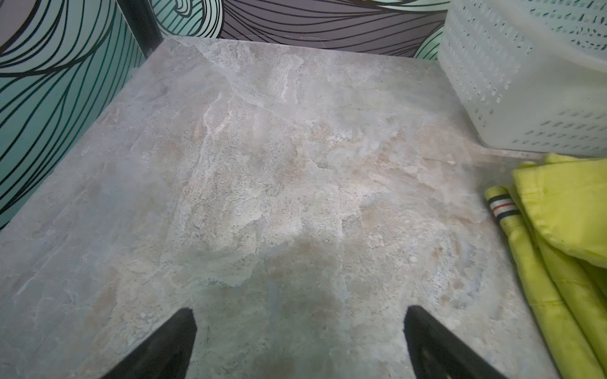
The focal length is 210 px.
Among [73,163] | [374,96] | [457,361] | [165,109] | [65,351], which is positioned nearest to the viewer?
[457,361]

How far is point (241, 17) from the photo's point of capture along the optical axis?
1.088 ft

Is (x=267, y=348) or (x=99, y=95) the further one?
(x=99, y=95)

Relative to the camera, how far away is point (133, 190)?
0.19 meters

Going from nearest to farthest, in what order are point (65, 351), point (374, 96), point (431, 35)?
1. point (65, 351)
2. point (374, 96)
3. point (431, 35)

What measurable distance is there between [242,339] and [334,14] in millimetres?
398

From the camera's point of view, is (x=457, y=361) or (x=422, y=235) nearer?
(x=457, y=361)

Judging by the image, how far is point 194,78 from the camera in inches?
11.11

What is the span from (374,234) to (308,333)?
3.44 inches

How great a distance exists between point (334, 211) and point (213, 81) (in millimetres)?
231

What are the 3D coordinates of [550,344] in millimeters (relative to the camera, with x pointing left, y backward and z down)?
(-163, -138, 92)

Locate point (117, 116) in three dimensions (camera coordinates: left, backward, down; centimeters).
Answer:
(20.6, -23.9, -8.1)

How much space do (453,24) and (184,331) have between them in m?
0.40

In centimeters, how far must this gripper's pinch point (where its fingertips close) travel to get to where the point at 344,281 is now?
7.1

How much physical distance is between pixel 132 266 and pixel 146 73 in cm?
25.4

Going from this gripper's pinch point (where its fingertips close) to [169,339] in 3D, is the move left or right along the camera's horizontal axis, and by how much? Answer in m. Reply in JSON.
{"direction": "left", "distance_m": 0.046}

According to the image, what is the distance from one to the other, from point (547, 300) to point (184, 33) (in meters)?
0.53

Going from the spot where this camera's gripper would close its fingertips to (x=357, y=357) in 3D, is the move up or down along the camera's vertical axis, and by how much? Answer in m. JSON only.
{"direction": "down", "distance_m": 0.047}

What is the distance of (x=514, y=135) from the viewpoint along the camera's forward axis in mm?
211

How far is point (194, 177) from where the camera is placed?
19.8cm

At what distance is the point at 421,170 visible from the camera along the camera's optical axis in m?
0.22

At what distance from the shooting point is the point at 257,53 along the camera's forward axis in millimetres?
326

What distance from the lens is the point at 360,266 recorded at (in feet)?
0.54

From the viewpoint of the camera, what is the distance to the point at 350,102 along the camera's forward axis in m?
0.27

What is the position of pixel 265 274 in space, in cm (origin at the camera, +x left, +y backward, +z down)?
(2.6, -15.7, 5.7)

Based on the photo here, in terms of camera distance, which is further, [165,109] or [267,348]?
[165,109]

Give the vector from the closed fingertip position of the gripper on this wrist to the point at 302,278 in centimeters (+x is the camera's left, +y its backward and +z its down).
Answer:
(-0.2, -6.1, 0.9)
